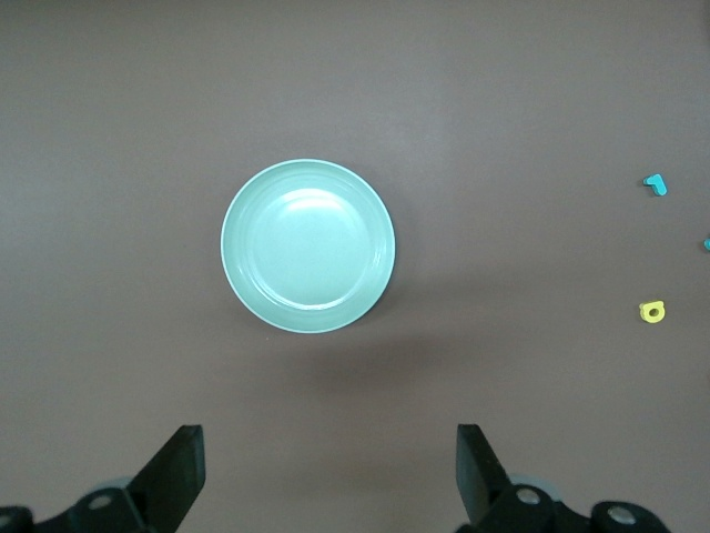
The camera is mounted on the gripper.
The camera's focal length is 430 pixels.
### How far from the camera would you say the surface at (537, 58) is? Tell me briefly.
Around 18.7 inches.

### What depth would a depth sensor at the camera report for the surface at (66, 513)? Tell me briefly.
The camera is 4.1 inches from the surface at (66, 513).

### What's the depth to the surface at (85, 86)? Tell me briefly.
Somewhere near 19.4 inches.

